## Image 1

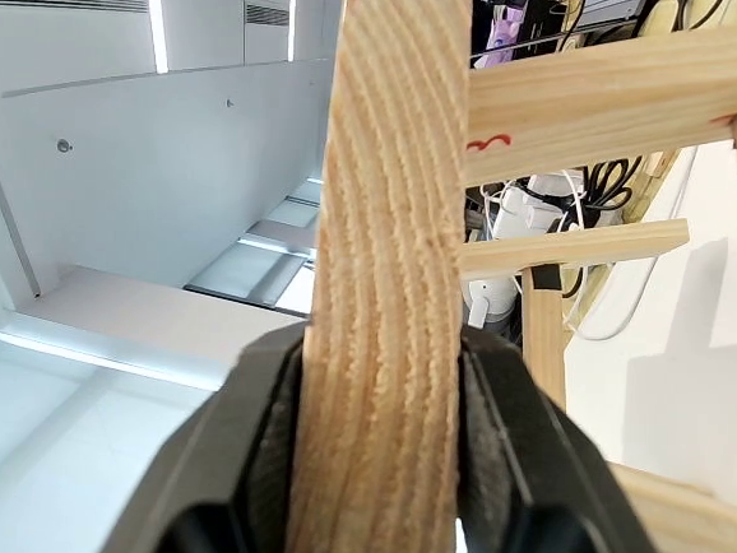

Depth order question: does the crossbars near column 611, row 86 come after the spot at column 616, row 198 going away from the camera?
No
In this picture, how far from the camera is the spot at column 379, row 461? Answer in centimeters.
Roughly 6.4 centimetres
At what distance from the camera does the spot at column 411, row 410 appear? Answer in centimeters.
Roughly 6.5 centimetres
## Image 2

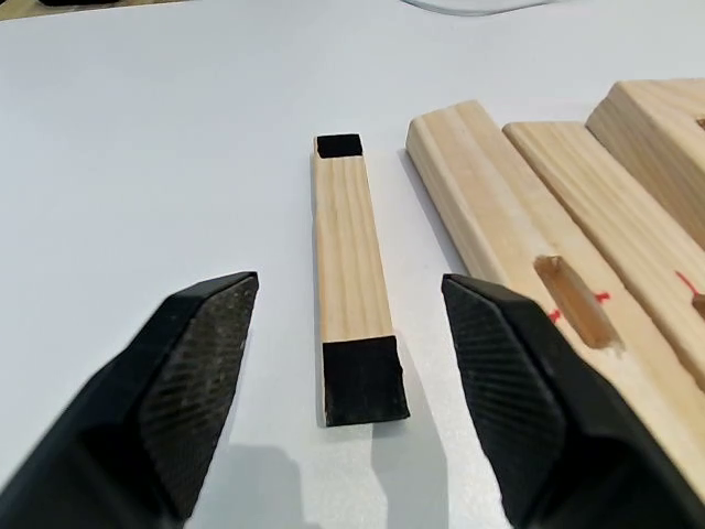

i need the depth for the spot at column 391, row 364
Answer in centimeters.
Roughly 11.2 centimetres
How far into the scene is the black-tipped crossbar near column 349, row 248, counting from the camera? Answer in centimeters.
Roughly 14.0 centimetres
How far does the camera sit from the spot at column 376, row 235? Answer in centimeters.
Roughly 14.3 centimetres
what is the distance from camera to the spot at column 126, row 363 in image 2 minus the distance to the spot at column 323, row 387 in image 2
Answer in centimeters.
Roughly -6.1 centimetres
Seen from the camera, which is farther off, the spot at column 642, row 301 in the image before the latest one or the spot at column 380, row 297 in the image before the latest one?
The spot at column 642, row 301 in the image before the latest one
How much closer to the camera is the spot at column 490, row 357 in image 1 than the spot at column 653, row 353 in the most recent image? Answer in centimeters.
3.1 centimetres
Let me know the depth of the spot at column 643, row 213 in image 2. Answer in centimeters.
Roughly 12.8 centimetres
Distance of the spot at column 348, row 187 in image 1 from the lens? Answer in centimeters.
Roughly 8.0 centimetres
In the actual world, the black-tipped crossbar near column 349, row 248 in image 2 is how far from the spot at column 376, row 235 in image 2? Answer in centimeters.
Roughly 1.3 centimetres
